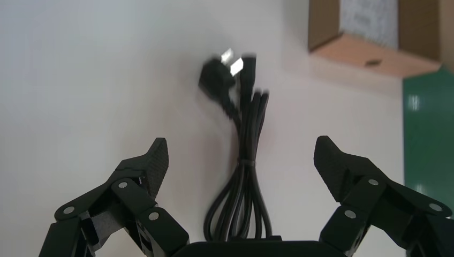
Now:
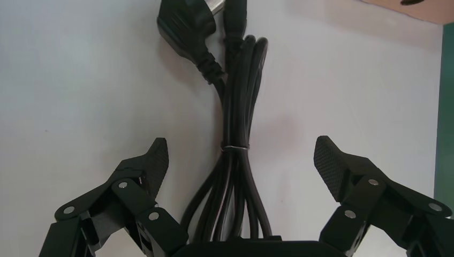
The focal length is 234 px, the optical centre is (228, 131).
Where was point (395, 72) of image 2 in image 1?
[366, 113]
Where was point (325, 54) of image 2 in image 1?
[311, 99]
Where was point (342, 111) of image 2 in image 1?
hidden
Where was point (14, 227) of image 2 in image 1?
hidden
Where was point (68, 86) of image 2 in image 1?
[139, 118]
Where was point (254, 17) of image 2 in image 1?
[260, 74]
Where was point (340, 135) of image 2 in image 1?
hidden
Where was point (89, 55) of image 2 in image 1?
[153, 99]
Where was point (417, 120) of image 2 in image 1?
[386, 151]
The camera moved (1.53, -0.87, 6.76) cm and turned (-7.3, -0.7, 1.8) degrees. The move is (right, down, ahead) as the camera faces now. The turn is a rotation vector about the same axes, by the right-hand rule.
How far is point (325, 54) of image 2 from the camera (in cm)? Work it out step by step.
In image 1: (311, 99)
Lens distortion: small
Without the rotation = (311, 99) rotated by (7.3, 0.7, -1.8) degrees = (315, 65)
Parallax in y = 65 - 54 = 11 px
Pixels from centre = 65 - 131 = -66 px
Depth = (focal length * move down - pixels from centre * move ahead) / parallax = (234 * (-0.87) - (-66) * 6.76) / 11 = (-203.58 - (-446.16)) / 11 = 242.58 / 11 = 22.1 cm
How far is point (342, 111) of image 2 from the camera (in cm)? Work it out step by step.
In image 1: hidden, so can't triangulate
Depth: about 22.3 cm
